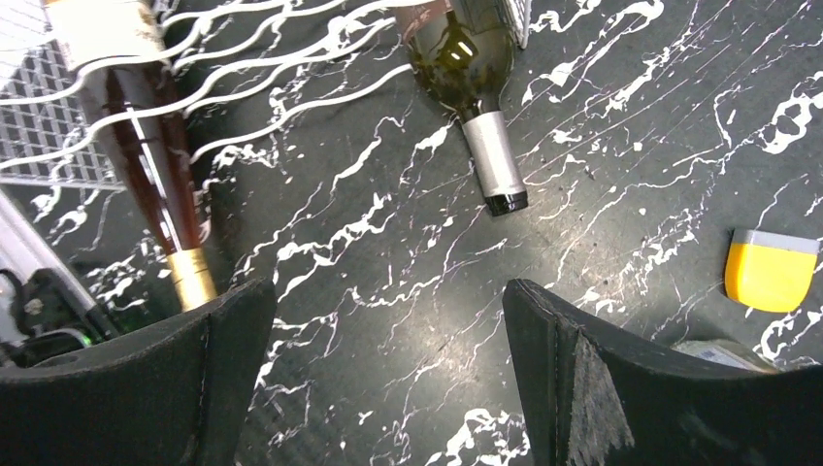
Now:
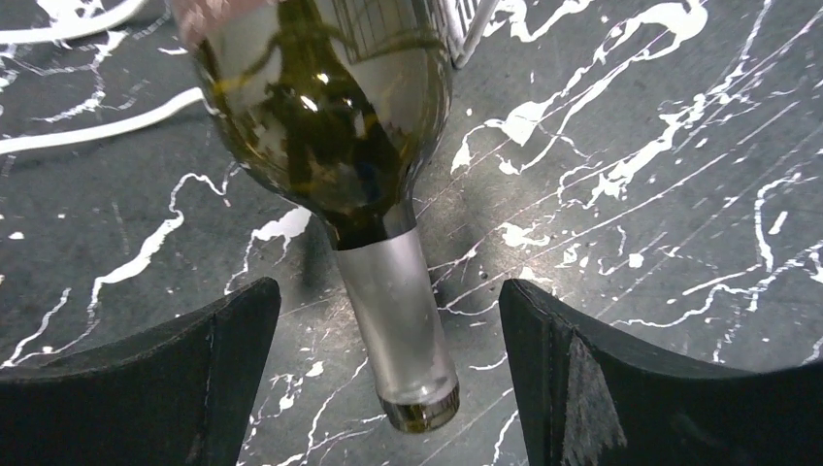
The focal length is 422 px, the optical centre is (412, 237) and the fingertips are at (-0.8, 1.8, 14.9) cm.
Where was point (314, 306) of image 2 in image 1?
[448, 184]
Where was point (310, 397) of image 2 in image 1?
[445, 239]
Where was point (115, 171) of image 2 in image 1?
[349, 119]
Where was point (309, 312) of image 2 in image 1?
[445, 187]
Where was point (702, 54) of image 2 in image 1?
[664, 25]
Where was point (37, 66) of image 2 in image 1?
[318, 73]
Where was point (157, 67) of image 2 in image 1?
[372, 67]
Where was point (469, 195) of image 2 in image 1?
[533, 116]
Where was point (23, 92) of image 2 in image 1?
[311, 86]
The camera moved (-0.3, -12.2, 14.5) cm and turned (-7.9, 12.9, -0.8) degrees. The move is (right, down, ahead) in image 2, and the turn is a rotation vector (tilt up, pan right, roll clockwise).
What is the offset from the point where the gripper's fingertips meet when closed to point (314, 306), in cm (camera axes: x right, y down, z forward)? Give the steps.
Same point in image 1: (448, 184)
Lens distortion: small
With the camera's turn undone = (448, 184) rotated by (7.9, -12.9, 0.8) degrees = (353, 123)
Disparity in y = 123 - 306 = -183 px
Pixels from centre = 123 - 237 = -114 px
Depth = (focal length * move down - pixels from centre * move ahead) / disparity = (422 * (-12.2) - (-114) * 14.5) / (-183) = (-5148.4 - (-1653)) / (-183) = -3495.4 / (-183) = 19.1 cm
Right of the camera = (x - centre x) * depth / focal length = (314 - 412) * 19.1 / 422 = -4.4 cm
Down from the camera = (y - centre y) * depth / focal length = (306 - 237) * 19.1 / 422 = 3.1 cm
Offset = (right, down, depth) - fingertips = (-4.4, 3.1, 19.1) - (-0.8, 1.8, 14.9) = (-3.6, 1.3, 4.2) cm
Would closing now pinch that exact spot? no
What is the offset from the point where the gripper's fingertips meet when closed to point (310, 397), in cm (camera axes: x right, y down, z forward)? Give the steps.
Same point in image 1: (445, 239)
Lens distortion: small
With the camera's turn undone = (445, 239) rotated by (7.9, -12.9, 0.8) degrees = (350, 180)
Disparity in y = 180 - 397 = -217 px
Pixels from centre = 180 - 237 = -57 px
Depth = (focal length * move down - pixels from centre * move ahead) / disparity = (422 * (-12.2) - (-57) * 14.5) / (-217) = (-5148.4 - (-826.5)) / (-217) = -4321.9 / (-217) = 19.9 cm
Right of the camera = (x - centre x) * depth / focal length = (310 - 412) * 19.9 / 422 = -4.8 cm
Down from the camera = (y - centre y) * depth / focal length = (397 - 237) * 19.9 / 422 = 7.5 cm
Offset = (right, down, depth) - fingertips = (-4.8, 7.5, 19.9) - (-0.8, 1.8, 14.9) = (-4.0, 5.7, 5.0) cm
Would closing now pinch that exact spot? no
